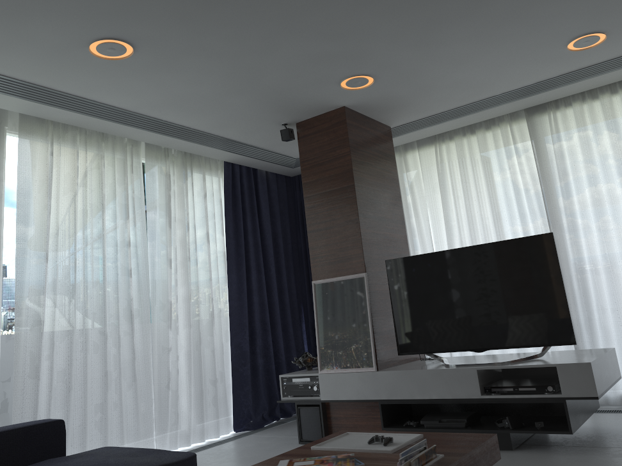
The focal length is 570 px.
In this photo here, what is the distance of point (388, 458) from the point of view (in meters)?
2.31

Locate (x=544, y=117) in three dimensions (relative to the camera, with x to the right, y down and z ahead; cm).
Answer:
(210, -104, 502)

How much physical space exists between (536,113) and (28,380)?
4580mm

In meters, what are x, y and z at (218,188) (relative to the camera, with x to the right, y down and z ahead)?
(-0.91, -0.44, 5.56)

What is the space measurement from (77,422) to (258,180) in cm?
293

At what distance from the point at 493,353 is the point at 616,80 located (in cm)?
257

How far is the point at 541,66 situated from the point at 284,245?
3.27 m

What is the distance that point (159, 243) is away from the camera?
16.2ft

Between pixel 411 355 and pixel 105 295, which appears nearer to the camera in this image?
pixel 105 295

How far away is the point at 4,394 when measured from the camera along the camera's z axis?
12.8 feet

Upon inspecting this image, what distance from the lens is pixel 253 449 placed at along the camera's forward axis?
4.47 m

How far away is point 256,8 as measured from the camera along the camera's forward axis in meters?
2.95

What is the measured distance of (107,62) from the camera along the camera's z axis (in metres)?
3.36

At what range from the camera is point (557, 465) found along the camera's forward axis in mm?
3209

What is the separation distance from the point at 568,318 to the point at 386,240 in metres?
1.52

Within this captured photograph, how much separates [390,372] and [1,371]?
2.65m

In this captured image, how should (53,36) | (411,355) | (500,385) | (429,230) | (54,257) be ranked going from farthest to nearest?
(429,230), (411,355), (54,257), (500,385), (53,36)

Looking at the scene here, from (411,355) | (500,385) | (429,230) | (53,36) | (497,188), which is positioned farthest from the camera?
(429,230)

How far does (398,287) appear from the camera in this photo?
4291 millimetres

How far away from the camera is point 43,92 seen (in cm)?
368

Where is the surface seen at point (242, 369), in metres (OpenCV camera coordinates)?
(-0.64, 1.27, 5.42)

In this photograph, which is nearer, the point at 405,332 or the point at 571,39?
the point at 571,39

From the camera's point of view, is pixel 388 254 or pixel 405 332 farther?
pixel 388 254
